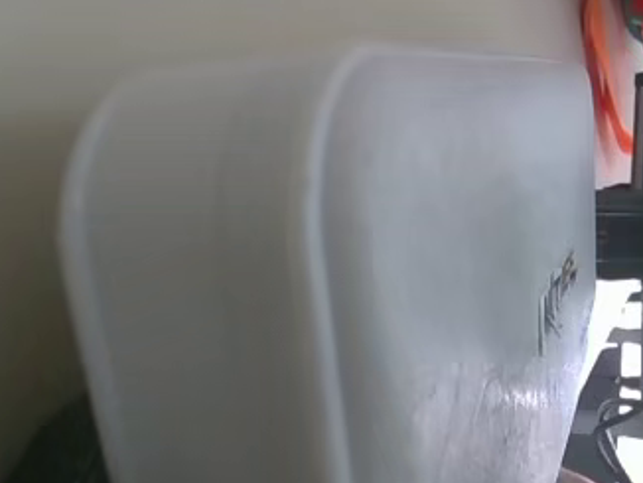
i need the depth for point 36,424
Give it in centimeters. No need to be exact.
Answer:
That's 8 cm.
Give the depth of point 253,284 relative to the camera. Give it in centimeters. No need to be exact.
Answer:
6 cm.
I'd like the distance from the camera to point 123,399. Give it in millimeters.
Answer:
Depth: 62 mm.
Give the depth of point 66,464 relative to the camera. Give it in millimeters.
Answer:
Looks like 66 mm.
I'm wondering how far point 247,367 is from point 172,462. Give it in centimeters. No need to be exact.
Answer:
The distance is about 1 cm.
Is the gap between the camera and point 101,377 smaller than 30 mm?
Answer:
no
